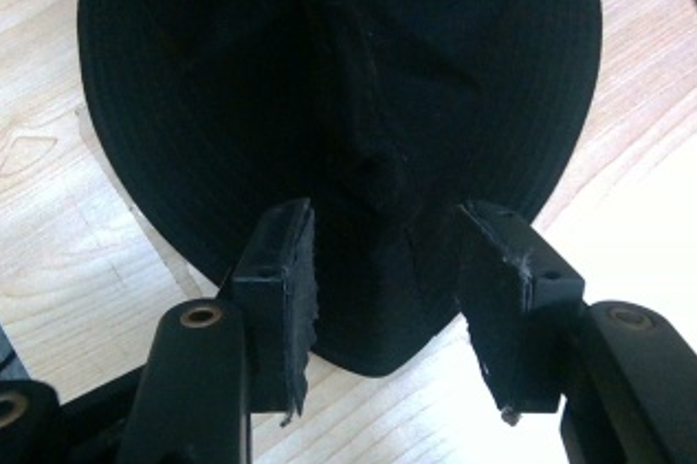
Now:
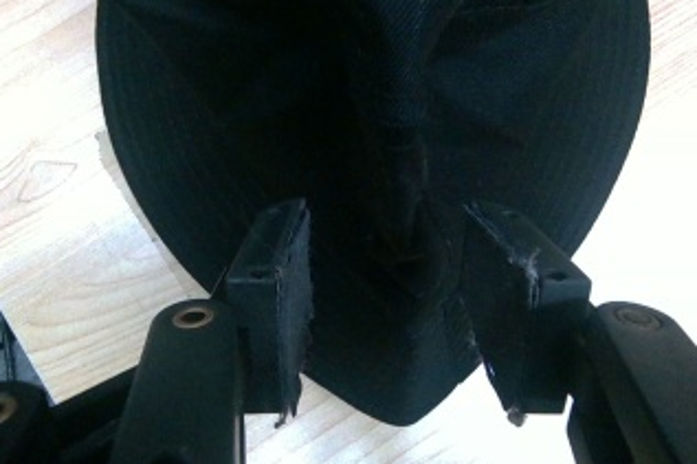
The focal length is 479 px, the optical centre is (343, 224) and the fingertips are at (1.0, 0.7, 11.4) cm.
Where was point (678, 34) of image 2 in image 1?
[628, 3]
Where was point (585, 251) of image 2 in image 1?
[546, 217]
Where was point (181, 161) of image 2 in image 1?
[158, 130]
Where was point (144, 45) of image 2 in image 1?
[122, 24]
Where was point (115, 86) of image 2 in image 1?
[95, 64]
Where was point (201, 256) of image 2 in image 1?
[179, 224]
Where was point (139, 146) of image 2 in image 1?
[117, 118]
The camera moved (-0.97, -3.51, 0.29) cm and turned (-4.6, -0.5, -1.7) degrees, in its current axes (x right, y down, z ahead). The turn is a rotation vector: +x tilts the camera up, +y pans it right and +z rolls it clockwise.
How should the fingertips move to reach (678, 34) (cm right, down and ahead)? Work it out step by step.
Match in image 1: (628, 3)
Lens distortion: small
With the camera's turn undone = (628, 3) rotated by (4.6, 0.5, 1.7) degrees = (653, -38)
Shift in y = -38 - 34 = -72 px
Pixels from centre = -38 - 224 = -262 px
Depth = (focal length · move down - pixels from centre · move ahead) / shift = (479 · (-3.51) - (-262) · 0.29) / (-72) = (-1681.29 - (-75.98)) / (-72) = -1605.31 / (-72) = 22.3 cm
Right of the camera ≈ 15.8 cm
Down from the camera ≈ -9.0 cm
From the fingertips = (right, down, depth) - fingertips = (15.8, -9.0, 22.3) - (1.0, 0.7, 11.4) = (14.8, -9.7, 10.9) cm
Between the fingers? no
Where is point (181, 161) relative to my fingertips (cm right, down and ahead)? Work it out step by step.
Match in image 1: (158, 130)
Lens distortion: small
With the camera's turn undone = (158, 130) rotated by (4.6, 0.5, 1.7) degrees = (163, 84)
Shift in y = 84 - 161 = -77 px
Pixels from centre = 84 - 224 = -140 px
Depth = (focal length · move down - pixels from centre · move ahead) / shift = (479 · (-3.51) - (-140) · 0.29) / (-77) = (-1681.29 - (-40.6)) / (-77) = -1640.69 / (-77) = 21.3 cm
Right of the camera = (x - centre x) · depth / focal length = (181 - 343) · 21.3 / 479 = -7.2 cm
Down from the camera = (y - centre y) · depth / focal length = (161 - 224) · 21.3 / 479 = -2.8 cm
From the fingertips = (right, down, depth) - fingertips = (-7.2, -2.8, 21.3) - (1.0, 0.7, 11.4) = (-8.2, -3.5, 9.9) cm
Between the fingers? no
